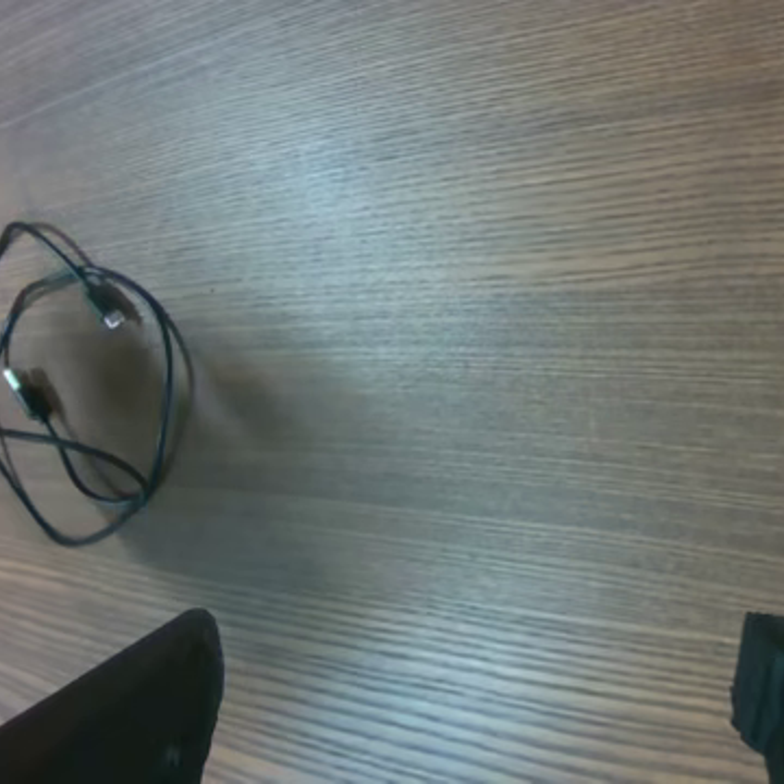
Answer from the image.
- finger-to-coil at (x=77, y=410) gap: 345 mm
